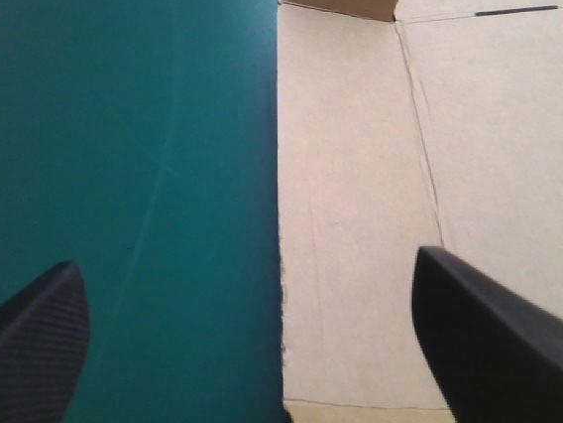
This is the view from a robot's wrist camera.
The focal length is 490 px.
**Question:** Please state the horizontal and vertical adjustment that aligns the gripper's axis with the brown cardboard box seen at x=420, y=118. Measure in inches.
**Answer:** Right: 5.0 in, down: 0.9 in.

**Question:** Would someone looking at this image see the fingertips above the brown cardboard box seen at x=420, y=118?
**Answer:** No.

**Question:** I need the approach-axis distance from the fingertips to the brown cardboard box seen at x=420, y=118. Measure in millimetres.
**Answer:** 231 mm.

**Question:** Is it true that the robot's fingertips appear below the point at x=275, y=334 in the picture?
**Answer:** No.

